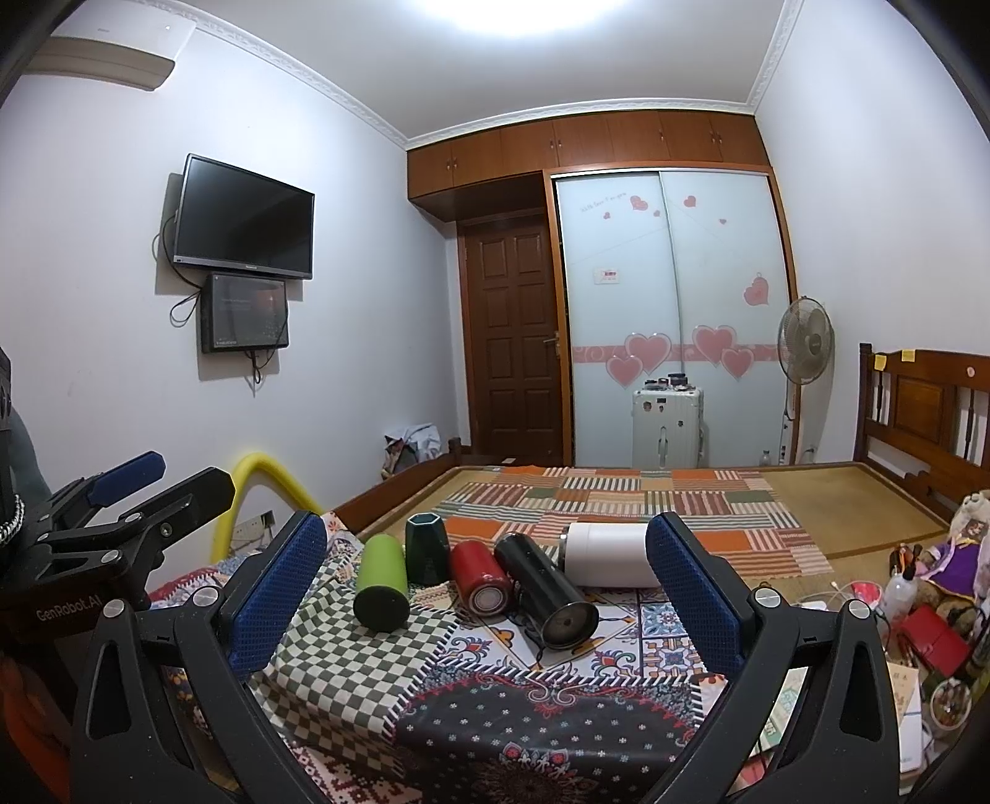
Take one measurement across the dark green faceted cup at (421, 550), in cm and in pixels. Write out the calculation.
True span ≈ 6.1 cm
Endpoints: (405, 551), (450, 549)
Span in pixels = √((450 − 405)² + (551 − 549)²) = 45 px
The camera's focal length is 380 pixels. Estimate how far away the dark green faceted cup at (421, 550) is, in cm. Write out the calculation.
Distance = focal length × true span ÷ span in pixels = 380 × 6.1 ÷ 45 = 51.5 cm
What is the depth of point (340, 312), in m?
1.852
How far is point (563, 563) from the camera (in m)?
0.432
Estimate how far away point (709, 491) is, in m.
1.123
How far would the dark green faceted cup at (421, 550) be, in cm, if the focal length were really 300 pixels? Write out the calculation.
Distance = focal length × true span ÷ span in pixels = 300 × 6.1 ÷ 45 = 40.7 cm
